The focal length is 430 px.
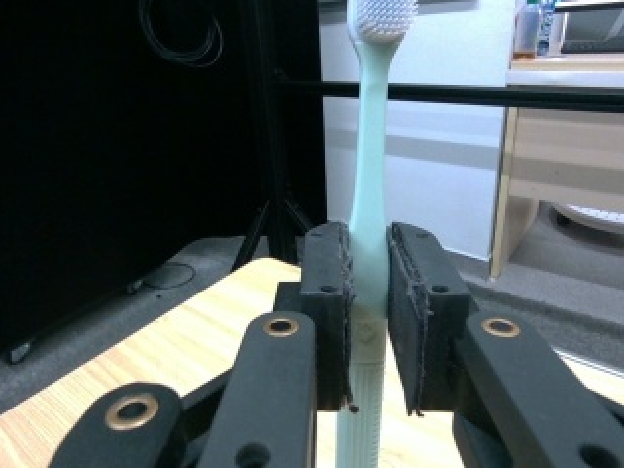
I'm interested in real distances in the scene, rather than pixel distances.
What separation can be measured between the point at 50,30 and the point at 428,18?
1.045 m

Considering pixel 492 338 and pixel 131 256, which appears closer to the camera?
pixel 492 338

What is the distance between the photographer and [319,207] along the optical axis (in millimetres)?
1716

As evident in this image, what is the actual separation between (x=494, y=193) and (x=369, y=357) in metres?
1.441

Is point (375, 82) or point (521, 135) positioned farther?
point (521, 135)

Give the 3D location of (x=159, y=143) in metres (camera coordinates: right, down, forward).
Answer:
(-0.513, -0.305, 1.474)

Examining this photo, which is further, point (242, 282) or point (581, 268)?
point (581, 268)

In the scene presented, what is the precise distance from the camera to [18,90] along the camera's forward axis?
3.747 feet

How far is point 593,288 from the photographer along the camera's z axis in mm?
1418

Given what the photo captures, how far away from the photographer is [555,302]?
137.0 cm

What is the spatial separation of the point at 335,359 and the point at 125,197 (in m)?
1.519

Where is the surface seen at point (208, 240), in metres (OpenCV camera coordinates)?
(-0.489, 0.033, 2.084)

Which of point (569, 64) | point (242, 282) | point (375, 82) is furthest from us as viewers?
point (569, 64)

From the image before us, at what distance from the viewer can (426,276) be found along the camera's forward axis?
0.080 meters

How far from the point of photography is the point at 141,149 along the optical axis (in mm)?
1436

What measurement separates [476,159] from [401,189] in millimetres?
310

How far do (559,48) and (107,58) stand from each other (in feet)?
4.548

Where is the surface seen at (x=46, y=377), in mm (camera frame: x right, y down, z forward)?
(-829, 450, 1378)

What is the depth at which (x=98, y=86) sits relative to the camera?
127.9 cm

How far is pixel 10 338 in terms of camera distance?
1334 millimetres

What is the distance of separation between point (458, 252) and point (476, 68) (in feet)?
2.163

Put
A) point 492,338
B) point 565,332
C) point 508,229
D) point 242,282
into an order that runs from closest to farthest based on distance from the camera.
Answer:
1. point 492,338
2. point 242,282
3. point 565,332
4. point 508,229

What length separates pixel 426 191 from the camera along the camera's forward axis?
1.554 metres
